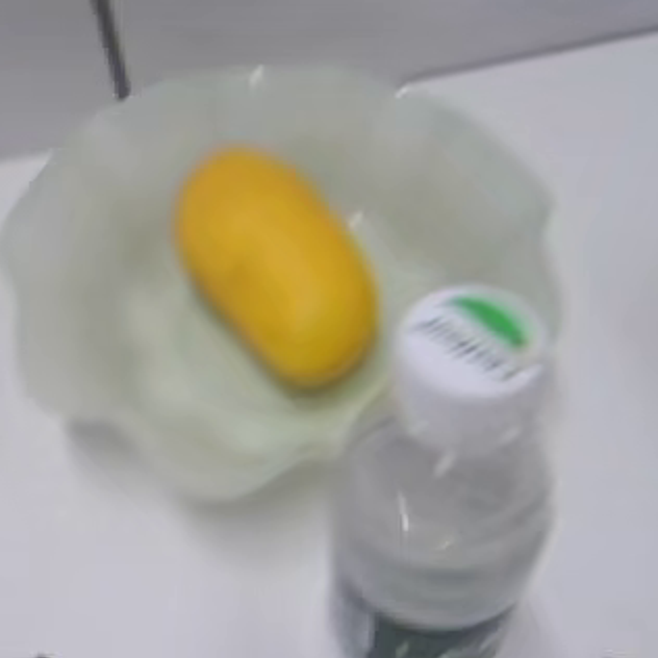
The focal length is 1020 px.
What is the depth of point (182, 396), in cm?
40.5
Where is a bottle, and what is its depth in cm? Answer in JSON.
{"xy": [442, 521], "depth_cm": 25.0}
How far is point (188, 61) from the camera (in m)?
0.472
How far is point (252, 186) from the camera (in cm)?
39.6
